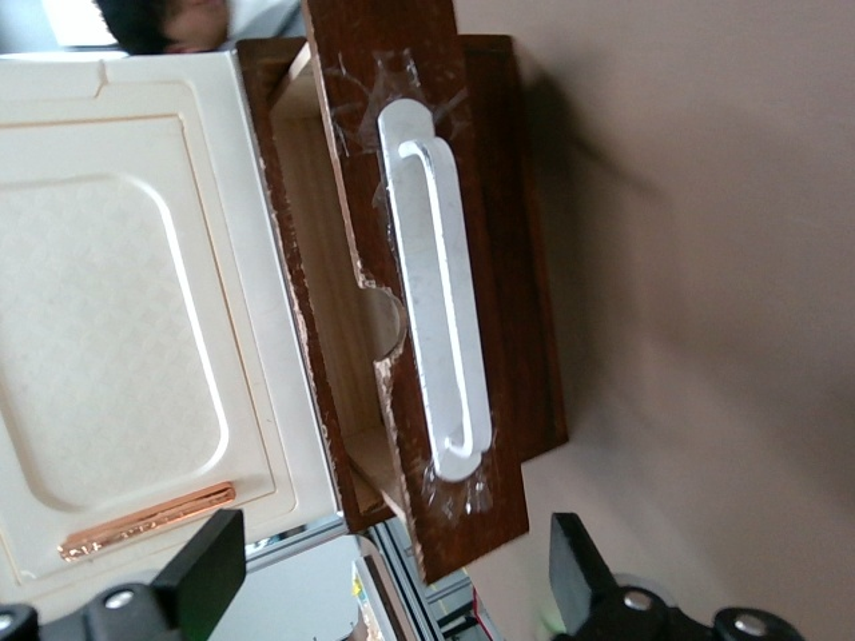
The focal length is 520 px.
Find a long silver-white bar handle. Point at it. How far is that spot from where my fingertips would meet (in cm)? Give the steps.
Where the fingertips would meet: at (393, 494), depth ≈ 16.3 cm
Long silver-white bar handle: at (436, 294), depth ≈ 27.7 cm
Ahead = object depth − fingertip depth = 27.7 − 16.3 = 11.4 cm
Right of the fingertips ≈ 1.5 cm
Down from the fingertips ≈ -7.0 cm
Total distance = √(ahead² + right² + down²) = √(11.4² + 1.5² + (-7.0)²) = 13.5 cm
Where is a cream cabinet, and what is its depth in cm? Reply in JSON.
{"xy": [119, 321], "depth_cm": 32.3}
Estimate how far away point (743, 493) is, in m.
0.318
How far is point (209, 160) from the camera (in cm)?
33.0
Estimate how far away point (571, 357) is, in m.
0.436
